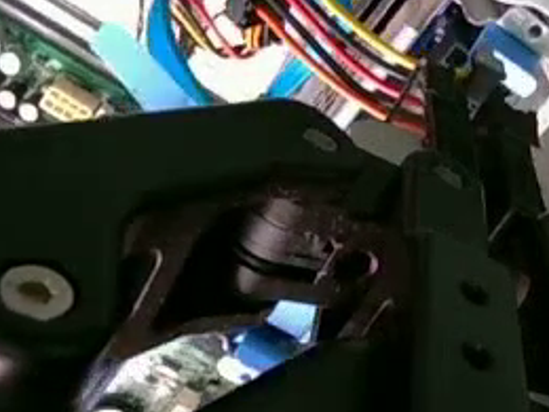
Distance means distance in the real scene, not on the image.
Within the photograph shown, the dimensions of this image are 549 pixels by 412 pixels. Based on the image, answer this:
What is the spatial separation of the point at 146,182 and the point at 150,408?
1.200 ft

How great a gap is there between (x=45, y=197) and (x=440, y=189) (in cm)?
5.4

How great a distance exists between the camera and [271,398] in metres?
0.079

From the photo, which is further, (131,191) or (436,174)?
(436,174)

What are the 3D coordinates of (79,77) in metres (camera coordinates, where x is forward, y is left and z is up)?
(0.352, 0.077, 0.052)

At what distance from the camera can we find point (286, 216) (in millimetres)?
108

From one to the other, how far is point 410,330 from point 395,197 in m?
0.034

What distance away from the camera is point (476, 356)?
82mm

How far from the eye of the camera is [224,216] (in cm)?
10.4

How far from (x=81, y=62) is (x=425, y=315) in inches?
11.56

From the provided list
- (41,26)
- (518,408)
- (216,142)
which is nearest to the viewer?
(518,408)

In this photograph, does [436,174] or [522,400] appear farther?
[436,174]

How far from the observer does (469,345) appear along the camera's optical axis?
0.082m

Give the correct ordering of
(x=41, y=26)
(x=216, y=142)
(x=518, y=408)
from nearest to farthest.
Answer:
(x=518, y=408) < (x=216, y=142) < (x=41, y=26)

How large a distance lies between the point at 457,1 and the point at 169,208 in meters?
0.125

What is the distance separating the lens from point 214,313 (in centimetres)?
10.8

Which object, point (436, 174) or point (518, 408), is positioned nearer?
point (518, 408)

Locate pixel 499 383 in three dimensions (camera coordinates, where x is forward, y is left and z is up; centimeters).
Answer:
(7.8, -2.1, -1.7)

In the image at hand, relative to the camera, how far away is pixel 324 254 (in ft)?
0.366

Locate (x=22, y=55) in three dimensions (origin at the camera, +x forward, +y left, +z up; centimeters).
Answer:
(34.8, 9.8, 5.9)

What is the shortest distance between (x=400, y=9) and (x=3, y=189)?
6.11 inches

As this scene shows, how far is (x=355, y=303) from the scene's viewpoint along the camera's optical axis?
11.1 centimetres

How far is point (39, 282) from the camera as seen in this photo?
2.92 inches
